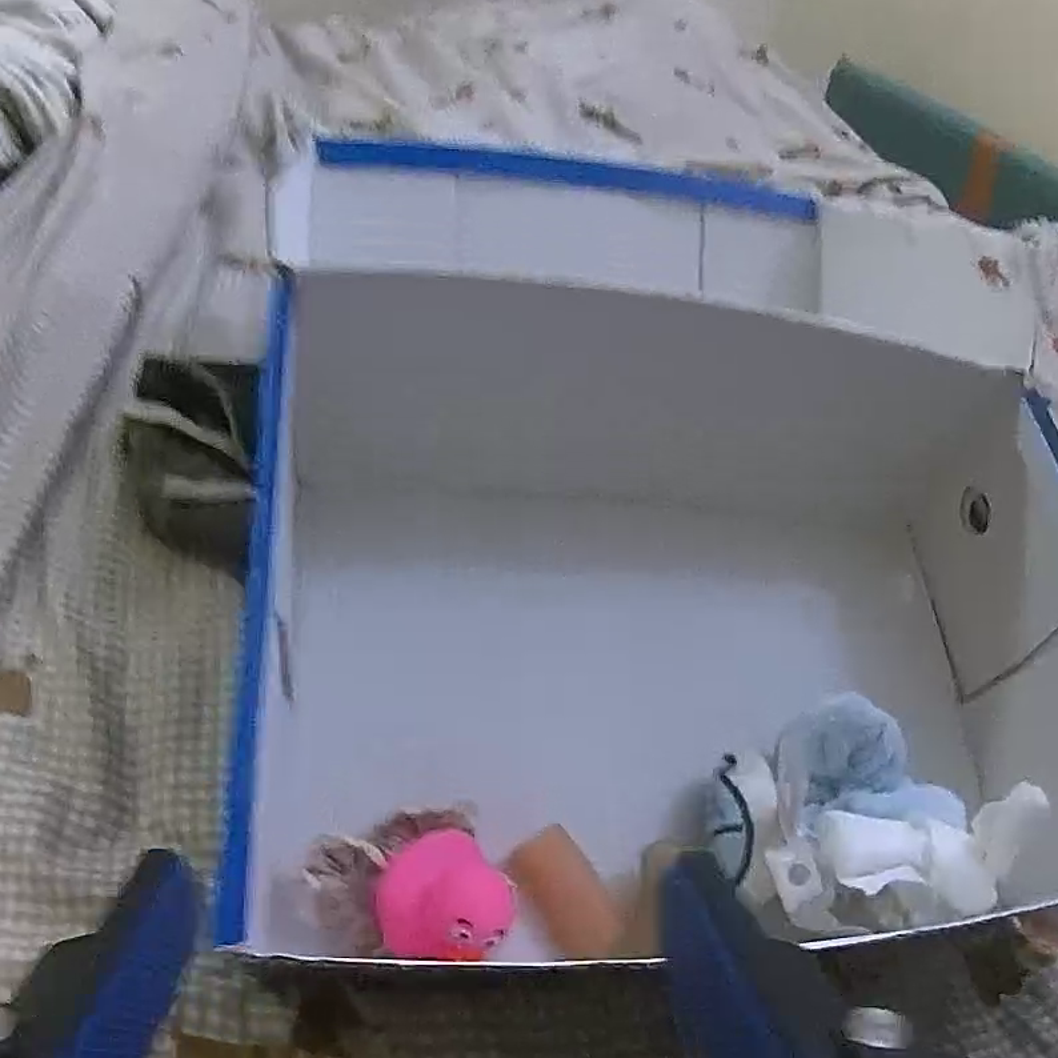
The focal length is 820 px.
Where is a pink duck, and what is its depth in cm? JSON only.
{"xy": [440, 905], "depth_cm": 24.8}
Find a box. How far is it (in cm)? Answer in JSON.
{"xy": [625, 467], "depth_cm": 36.6}
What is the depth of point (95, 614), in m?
0.361
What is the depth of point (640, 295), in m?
0.280
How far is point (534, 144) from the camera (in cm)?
88.5
